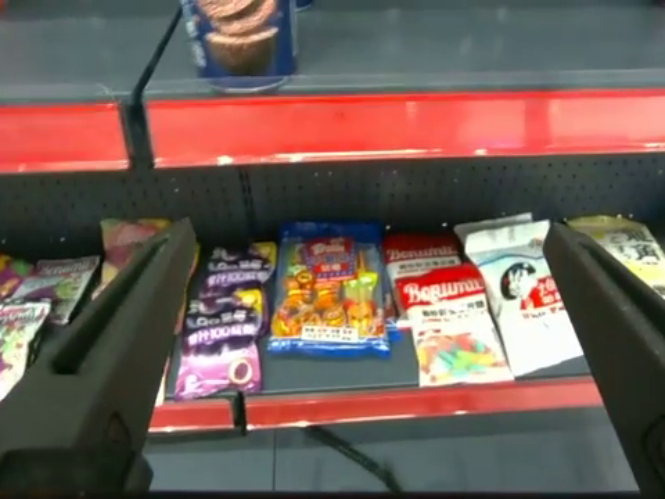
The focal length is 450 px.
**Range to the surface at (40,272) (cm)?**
roughly 73.2 centimeters

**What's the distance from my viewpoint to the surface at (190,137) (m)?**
roughly 0.289 meters

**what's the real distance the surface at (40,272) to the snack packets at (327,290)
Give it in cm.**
roughly 46.3 centimeters

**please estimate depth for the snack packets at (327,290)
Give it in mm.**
roughly 655 millimeters

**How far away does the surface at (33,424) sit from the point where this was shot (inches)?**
roughly 2.8 inches

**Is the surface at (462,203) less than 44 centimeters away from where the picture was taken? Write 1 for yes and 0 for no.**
0

